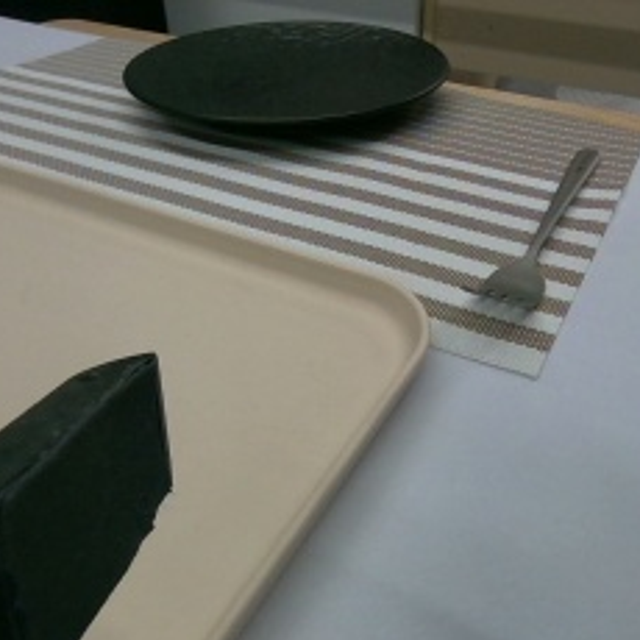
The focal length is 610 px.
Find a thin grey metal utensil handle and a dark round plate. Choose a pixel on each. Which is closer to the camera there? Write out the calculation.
Thin grey metal utensil handle: pixel (582, 162), depth: about 32.8 cm
Dark round plate: pixel (296, 73), depth: about 41.9 cm
Comparison: 32.8 < 41.9
Answer: thin grey metal utensil handle
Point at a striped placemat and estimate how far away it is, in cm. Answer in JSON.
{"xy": [410, 201], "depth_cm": 29.7}
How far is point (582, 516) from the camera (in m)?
0.164
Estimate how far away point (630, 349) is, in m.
0.218
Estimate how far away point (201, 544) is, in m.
0.154
